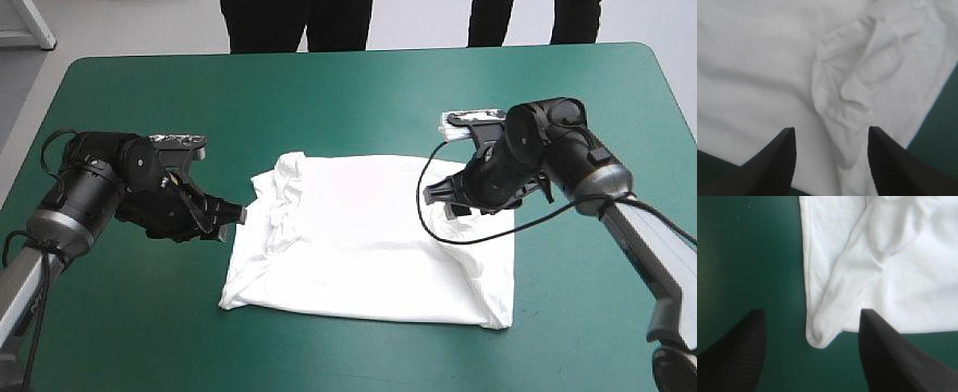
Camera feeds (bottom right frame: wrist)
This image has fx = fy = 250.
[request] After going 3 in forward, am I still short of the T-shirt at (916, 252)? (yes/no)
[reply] yes
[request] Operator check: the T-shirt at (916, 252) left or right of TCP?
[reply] right
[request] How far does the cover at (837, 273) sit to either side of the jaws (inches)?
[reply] right by 0.9 in
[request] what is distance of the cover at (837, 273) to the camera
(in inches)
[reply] 8.8 in
